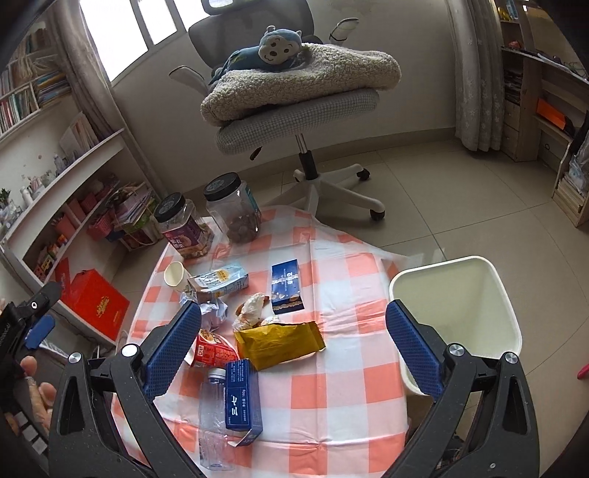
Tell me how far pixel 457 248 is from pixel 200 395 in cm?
85.5

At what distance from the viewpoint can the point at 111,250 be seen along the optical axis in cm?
125.8

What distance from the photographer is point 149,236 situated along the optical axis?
1.270 metres

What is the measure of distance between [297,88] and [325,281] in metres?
0.447

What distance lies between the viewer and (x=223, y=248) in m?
0.583

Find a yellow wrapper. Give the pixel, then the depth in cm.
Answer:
(280, 344), 31.6 cm

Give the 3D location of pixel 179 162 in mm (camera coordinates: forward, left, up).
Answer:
(1302, 764, 517)

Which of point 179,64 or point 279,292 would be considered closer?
point 279,292

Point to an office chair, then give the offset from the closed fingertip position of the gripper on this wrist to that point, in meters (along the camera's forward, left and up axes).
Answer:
(298, 107), offset (0.361, -0.009, 0.364)

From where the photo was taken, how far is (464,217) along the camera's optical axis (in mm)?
727

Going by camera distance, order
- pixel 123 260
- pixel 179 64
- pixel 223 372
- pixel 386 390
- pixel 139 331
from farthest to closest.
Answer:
pixel 123 260 > pixel 179 64 > pixel 139 331 > pixel 223 372 > pixel 386 390

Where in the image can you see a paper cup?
(175, 276)

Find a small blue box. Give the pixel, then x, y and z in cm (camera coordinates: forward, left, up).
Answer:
(287,287), at (41.7, 1.3, -8.7)

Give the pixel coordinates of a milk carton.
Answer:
(221, 281)

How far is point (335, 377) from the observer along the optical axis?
29.2cm

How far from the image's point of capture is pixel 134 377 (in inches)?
1.99

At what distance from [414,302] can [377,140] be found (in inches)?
45.06

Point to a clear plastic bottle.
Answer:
[214, 419]

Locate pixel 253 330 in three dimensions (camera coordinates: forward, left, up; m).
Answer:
(0.334, 0.065, -0.141)

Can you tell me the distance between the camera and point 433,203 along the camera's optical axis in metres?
0.832

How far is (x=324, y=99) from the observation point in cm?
48.6

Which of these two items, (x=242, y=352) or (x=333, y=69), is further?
(x=333, y=69)

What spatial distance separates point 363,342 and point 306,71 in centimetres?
61.2
